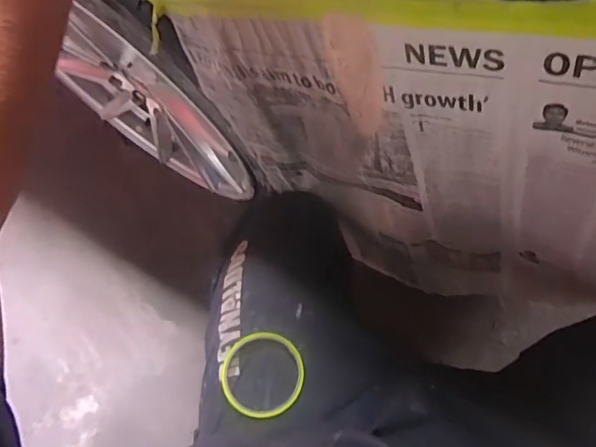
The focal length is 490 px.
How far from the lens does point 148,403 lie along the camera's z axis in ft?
2.88

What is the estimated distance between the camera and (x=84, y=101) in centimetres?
91.7

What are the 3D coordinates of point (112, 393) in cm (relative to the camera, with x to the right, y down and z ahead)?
(-32.8, 30.0, 88.6)

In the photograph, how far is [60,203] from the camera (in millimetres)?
1012

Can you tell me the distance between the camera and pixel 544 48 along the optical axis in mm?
274

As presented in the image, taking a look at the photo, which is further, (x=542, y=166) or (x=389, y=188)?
(x=389, y=188)

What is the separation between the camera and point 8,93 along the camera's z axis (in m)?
0.22

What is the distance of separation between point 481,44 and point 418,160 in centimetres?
14.1

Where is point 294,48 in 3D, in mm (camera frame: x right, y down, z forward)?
(-2, -133, 371)

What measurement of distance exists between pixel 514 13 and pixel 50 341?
3.012ft

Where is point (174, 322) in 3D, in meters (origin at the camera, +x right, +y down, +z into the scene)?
(-0.231, 0.186, 0.935)

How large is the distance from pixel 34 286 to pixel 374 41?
2.818 feet

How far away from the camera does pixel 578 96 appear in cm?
28.7

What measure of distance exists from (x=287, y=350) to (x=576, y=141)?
0.36 meters

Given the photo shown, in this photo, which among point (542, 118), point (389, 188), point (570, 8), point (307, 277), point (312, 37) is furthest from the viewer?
point (307, 277)

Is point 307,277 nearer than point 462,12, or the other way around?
point 462,12

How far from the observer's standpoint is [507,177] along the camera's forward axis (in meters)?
0.40

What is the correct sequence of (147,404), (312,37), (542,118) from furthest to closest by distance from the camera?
1. (147,404)
2. (312,37)
3. (542,118)

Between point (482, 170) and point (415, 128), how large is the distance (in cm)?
7.1

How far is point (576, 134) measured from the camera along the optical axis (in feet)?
1.02

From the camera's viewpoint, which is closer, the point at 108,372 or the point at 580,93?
the point at 580,93

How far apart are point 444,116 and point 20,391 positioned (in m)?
0.84

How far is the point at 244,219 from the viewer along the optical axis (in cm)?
68.3
